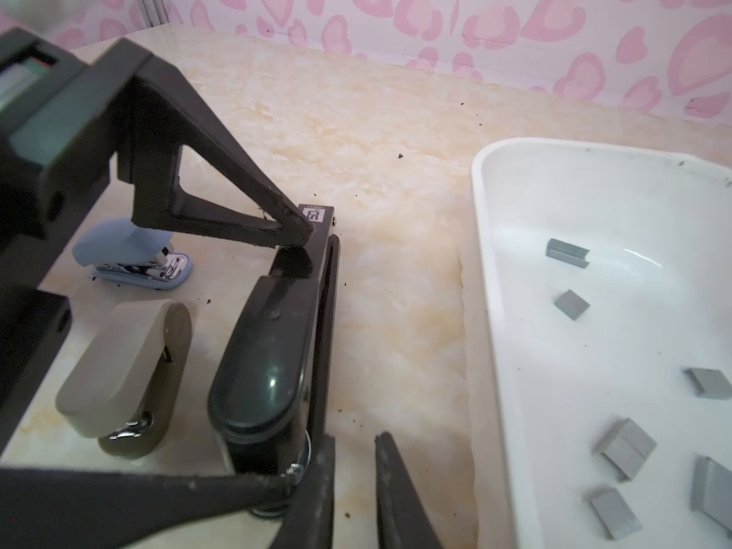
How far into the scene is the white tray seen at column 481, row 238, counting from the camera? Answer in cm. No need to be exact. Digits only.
13
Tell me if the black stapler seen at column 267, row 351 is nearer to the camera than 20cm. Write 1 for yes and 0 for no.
1
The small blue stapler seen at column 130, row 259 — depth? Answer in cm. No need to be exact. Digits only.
17
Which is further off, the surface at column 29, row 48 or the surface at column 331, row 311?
surface at column 331, row 311
